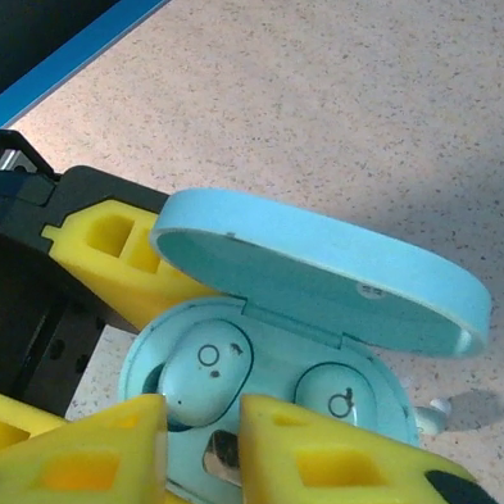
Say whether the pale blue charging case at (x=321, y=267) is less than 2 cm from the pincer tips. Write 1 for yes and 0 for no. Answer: 0
